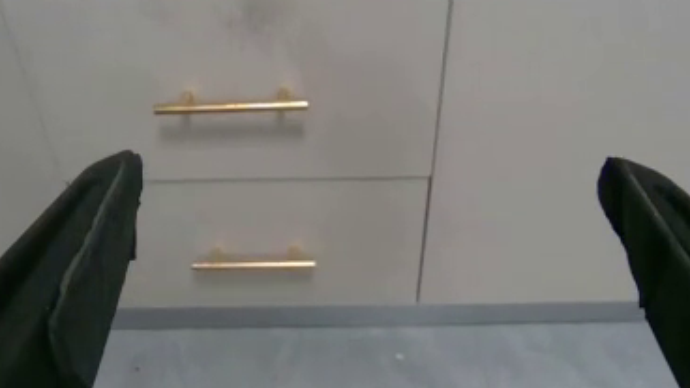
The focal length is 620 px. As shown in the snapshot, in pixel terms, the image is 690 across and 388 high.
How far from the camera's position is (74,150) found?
0.64 meters

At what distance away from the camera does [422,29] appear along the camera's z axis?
0.56 metres

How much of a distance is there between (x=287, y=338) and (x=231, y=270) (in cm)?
20.3

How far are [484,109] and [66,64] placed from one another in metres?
0.41

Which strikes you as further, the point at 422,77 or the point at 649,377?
the point at 649,377

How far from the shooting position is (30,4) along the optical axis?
21.05 inches

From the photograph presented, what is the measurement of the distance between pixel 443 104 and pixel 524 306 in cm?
42.0

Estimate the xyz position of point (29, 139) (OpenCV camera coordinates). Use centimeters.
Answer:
(-32.7, -5.6, 63.0)

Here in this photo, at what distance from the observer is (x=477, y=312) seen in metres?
0.91

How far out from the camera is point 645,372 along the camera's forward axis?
2.850ft

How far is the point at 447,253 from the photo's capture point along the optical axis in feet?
2.48

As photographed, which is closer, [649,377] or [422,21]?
[422,21]

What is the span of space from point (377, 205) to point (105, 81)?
1.024 feet

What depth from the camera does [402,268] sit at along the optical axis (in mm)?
768

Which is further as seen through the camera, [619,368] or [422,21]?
[619,368]

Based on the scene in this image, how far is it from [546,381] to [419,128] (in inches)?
17.30

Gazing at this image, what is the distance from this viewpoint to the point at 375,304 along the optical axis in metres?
0.81

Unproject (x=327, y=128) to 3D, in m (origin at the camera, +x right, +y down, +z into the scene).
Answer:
(-0.018, -0.067, 0.627)

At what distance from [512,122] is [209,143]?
1.022ft

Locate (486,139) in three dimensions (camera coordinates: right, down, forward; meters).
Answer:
(0.147, -0.057, 0.646)

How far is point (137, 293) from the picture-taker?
0.79 meters
